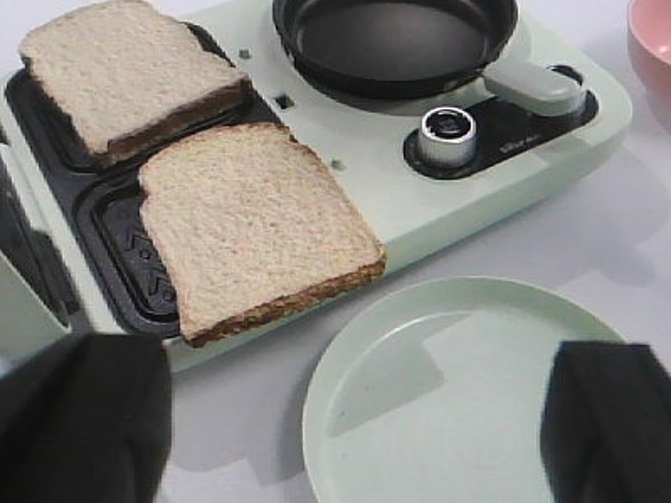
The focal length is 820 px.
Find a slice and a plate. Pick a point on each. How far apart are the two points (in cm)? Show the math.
Slice: pixel (256, 231), depth ≈ 43.2 cm
Plate: pixel (427, 389), depth ≈ 44.1 cm
Offset across the image ≈ 12.4 cm
Depth offset = 44.1 − 43.2 = 0.9 cm
Distance = √(offset across the image² + depth offset²) = √(12.4² + 0.9²) = 12.4 cm
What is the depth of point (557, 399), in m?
0.108
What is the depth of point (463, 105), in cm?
51.7
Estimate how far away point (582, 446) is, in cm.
9.7
